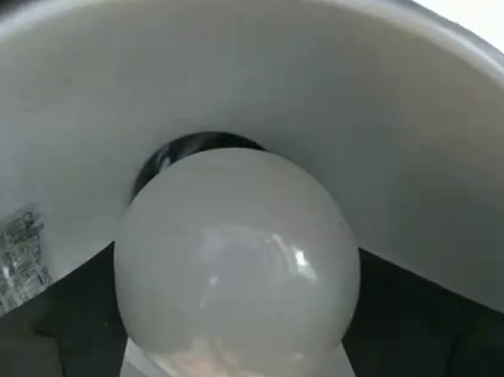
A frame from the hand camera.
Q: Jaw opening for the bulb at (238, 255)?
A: about 2.0 inches
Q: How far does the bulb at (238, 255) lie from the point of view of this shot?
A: about 2.9 inches
